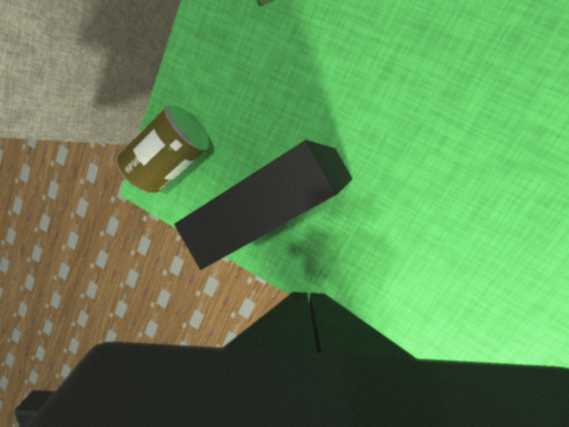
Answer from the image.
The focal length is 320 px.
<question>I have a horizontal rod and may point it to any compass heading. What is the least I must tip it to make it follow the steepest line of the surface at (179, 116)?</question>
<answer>Roughly 90°.</answer>
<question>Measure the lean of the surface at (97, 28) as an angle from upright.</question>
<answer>Roughly 0°.</answer>
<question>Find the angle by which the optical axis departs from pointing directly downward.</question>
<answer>Roughly 18°.</answer>
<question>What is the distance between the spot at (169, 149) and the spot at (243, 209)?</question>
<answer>Roughly 0.207 metres.</answer>
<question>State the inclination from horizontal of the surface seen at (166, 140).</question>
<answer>Roughly 15°.</answer>
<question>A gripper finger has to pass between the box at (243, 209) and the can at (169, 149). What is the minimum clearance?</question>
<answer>Roughly 0.089 metres.</answer>
